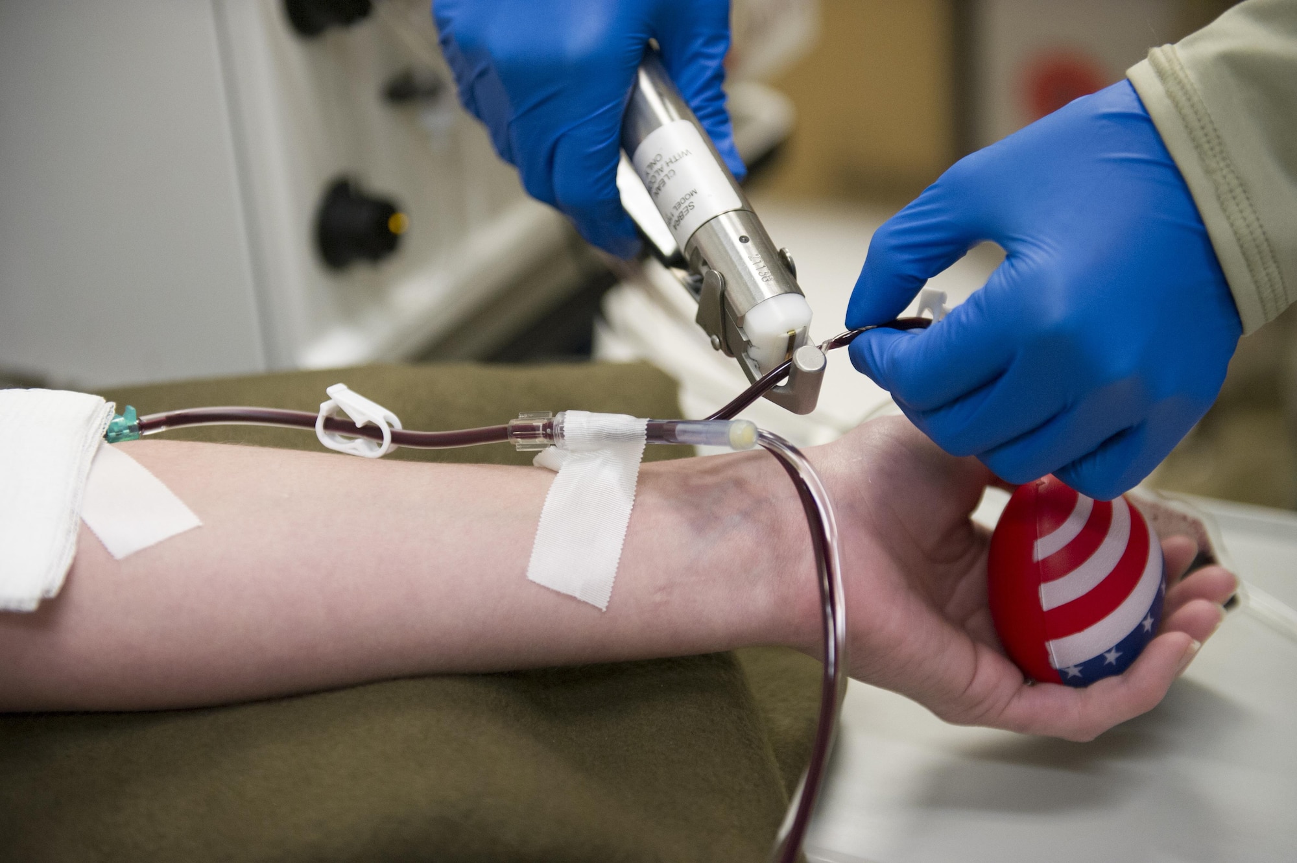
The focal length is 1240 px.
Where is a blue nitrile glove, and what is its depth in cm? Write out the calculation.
Position in the image: (1057, 302)
Edge pixels: (999, 473), (1127, 84)
Size in the image = sqrt((1127 - 999)**2 + (473 - 84)**2) = 410 px
Real size ~ 12.6 cm
Distance = focal length * real size / size in the image = 1240 * 12.6 / 410 = 38.1 cm
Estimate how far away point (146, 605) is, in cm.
36.1
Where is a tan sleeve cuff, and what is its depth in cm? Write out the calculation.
Position in the image: (1214, 185)
Edge pixels: (1152, 50), (1273, 318)
Size in the image = sqrt((1273 - 1152)**2 + (318 - 50)**2) = 294 px
Real size ~ 8.8 cm
Distance = focal length * real size / size in the image = 1240 * 8.8 / 294 = 37.1 cm
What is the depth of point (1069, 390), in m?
0.38
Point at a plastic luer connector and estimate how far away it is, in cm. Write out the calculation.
Position in the image: (704, 433)
Edge pixels: (647, 430), (755, 434)
Size in the image = sqrt((755 - 647)**2 + (434 - 430)**2) = 108 px
Real size ~ 3.3 cm
Distance = focal length * real size / size in the image = 1240 * 3.3 / 108 = 37.9 cm
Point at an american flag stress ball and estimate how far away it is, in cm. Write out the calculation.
Position in the image: (1072, 583)
Edge pixels: (1052, 477), (1091, 682)
Size in the image = sqrt((1091 - 1052)**2 + (682 - 477)**2) = 209 px
Real size ~ 7.1 cm
Distance = focal length * real size / size in the image = 1240 * 7.1 / 209 = 42.1 cm
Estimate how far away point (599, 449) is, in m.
0.40
